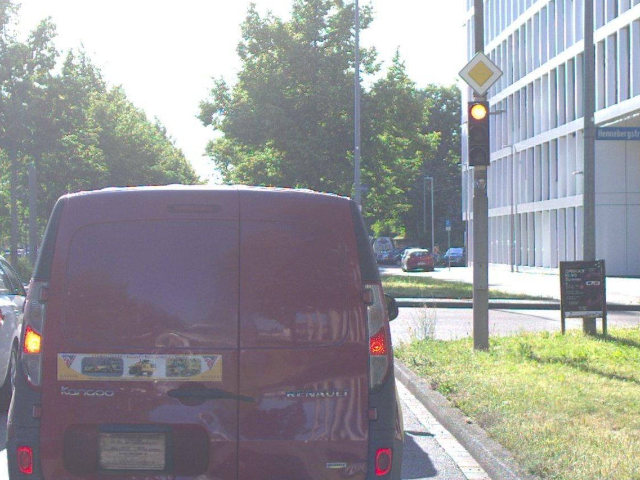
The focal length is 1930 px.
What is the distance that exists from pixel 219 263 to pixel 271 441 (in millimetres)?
783

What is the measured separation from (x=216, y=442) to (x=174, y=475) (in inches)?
9.0

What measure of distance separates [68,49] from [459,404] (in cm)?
5425

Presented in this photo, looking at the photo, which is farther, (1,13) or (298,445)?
(1,13)

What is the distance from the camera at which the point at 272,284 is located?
823cm

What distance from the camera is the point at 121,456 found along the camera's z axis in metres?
8.18

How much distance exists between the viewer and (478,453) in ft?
47.0

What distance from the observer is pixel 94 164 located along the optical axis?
77.6 metres

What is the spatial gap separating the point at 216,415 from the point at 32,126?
6135 cm

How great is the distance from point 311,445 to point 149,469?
697 millimetres

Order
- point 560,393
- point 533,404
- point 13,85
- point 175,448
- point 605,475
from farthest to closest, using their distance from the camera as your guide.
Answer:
point 13,85
point 560,393
point 533,404
point 605,475
point 175,448

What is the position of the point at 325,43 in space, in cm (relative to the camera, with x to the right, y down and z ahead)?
(17, -691, 6847)

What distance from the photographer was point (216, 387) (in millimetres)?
8177

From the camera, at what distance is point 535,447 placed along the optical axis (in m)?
13.2

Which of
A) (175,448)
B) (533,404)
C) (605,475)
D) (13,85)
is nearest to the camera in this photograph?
(175,448)

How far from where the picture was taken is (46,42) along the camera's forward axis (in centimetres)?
6857

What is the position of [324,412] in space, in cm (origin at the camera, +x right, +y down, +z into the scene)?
(2, 73, 823)

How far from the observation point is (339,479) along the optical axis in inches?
323

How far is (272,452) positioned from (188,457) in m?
0.36

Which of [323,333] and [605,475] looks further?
[605,475]

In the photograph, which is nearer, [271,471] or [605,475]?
[271,471]

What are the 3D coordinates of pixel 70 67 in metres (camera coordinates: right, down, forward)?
(-8.91, -6.13, 68.79)

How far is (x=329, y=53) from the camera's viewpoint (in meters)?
68.3
